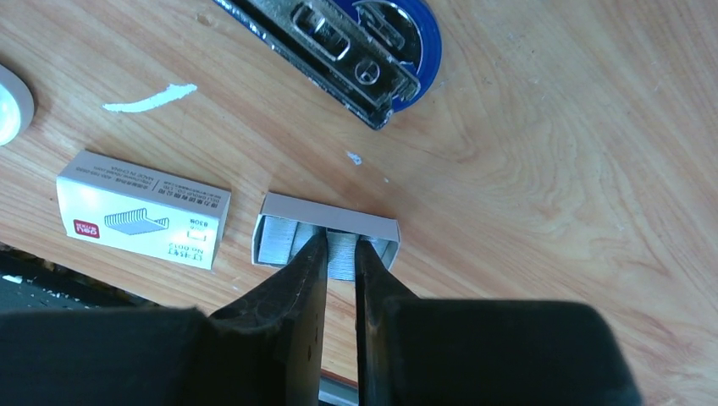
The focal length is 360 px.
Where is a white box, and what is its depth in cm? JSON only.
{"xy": [151, 213], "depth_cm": 12.8}
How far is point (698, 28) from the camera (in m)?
0.106
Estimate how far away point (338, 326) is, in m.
0.205
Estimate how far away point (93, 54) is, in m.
0.109
